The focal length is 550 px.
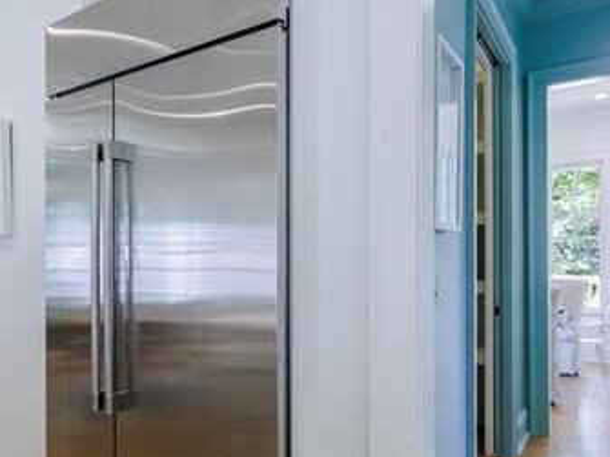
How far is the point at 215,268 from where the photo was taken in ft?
4.96

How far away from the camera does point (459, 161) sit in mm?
2392

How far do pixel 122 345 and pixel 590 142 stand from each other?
648 centimetres

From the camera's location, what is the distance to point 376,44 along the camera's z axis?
138cm

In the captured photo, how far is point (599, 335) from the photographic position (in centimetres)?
639

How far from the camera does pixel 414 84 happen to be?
1334 millimetres

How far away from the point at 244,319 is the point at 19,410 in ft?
4.67

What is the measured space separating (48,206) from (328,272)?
117 cm

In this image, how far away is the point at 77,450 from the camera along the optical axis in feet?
5.96

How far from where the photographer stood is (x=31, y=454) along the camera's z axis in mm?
2130

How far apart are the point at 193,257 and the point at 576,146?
6.36m

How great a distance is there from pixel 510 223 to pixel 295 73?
2378mm

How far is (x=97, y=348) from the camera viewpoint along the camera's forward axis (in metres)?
1.68

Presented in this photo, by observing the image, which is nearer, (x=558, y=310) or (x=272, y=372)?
(x=272, y=372)

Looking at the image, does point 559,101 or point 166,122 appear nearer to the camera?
point 166,122

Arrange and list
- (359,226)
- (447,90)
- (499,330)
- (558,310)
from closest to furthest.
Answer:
(359,226) → (447,90) → (499,330) → (558,310)

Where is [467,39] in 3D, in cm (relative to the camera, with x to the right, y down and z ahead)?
(67, -79, 250)

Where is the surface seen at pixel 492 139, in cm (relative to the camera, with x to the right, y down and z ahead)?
(109, -52, 351)

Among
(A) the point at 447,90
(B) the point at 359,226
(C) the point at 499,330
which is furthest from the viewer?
(C) the point at 499,330

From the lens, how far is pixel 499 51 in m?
3.36

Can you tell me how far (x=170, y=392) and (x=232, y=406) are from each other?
0.24m

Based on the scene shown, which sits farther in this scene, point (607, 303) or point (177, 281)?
point (607, 303)

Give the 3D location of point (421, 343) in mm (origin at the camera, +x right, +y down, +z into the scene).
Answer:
(265, 272, 1309)
